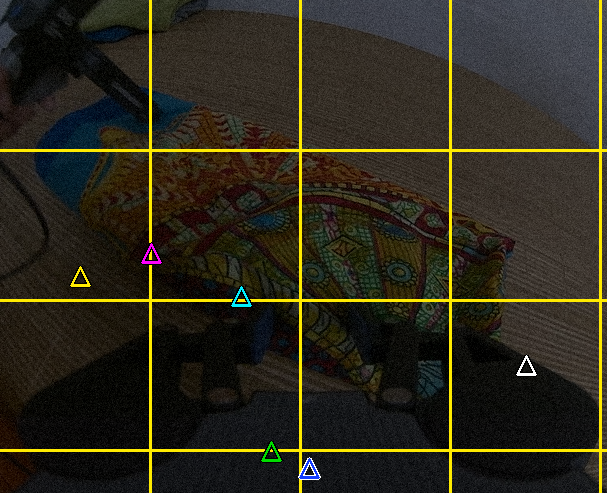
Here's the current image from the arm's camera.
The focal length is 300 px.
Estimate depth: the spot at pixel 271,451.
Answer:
43 millimetres
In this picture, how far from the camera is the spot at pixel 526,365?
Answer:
58 millimetres
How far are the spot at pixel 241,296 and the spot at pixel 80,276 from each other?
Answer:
127 millimetres
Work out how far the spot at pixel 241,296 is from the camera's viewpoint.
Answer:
155 millimetres
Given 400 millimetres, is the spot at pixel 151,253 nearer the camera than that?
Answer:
yes
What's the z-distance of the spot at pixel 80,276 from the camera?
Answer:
168 millimetres
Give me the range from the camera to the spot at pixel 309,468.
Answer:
39 millimetres
